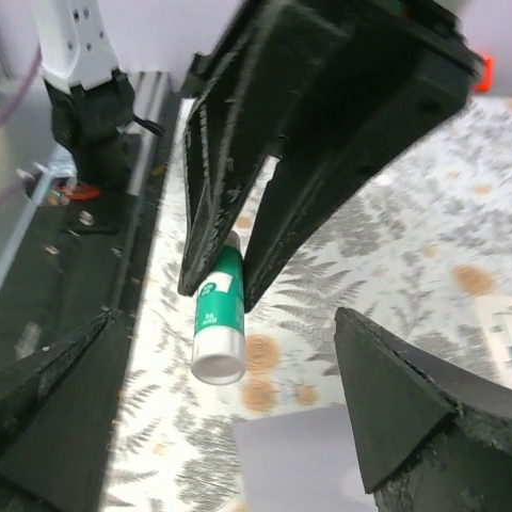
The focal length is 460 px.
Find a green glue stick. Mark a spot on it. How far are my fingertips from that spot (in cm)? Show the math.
Where the fingertips would meet: pixel (229, 318), depth ≈ 14.9 cm
Green glue stick: pixel (219, 338), depth ≈ 16.3 cm
Ahead = object depth - fingertip depth = 16.3 - 14.9 = 1.4 cm
Right of the fingertips ≈ -0.4 cm
Down from the fingertips ≈ 0.9 cm
Total distance = √(ahead² + right² + down²) = √(1.4² + (-0.4)² + 0.9²) = 1.7 cm
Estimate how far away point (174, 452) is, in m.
0.360
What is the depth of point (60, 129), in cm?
50.4
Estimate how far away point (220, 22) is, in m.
0.742
